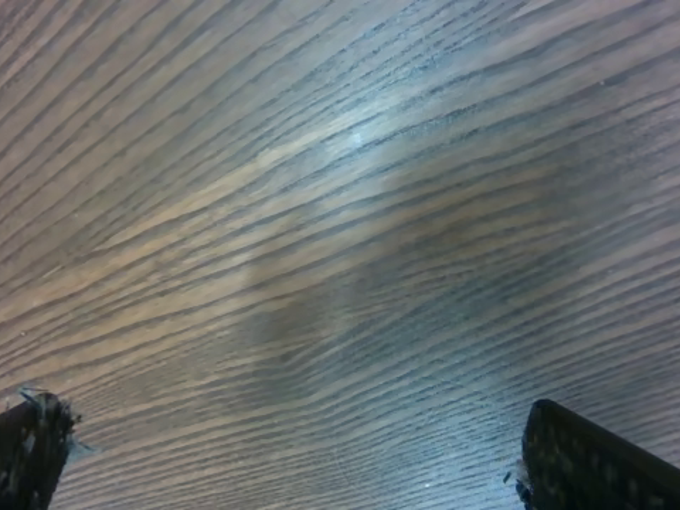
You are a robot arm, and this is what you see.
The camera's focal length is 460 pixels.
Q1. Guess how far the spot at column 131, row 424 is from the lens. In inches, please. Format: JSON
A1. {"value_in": 8.0}

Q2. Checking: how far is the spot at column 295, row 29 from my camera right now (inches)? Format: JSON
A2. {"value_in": 6.2}

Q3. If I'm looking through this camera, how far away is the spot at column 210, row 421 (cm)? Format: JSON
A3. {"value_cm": 19.4}

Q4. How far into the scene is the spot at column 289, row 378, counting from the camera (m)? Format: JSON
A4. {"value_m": 0.184}

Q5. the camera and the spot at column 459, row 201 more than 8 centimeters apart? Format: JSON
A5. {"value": true}

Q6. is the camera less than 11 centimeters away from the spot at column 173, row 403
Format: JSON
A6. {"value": false}

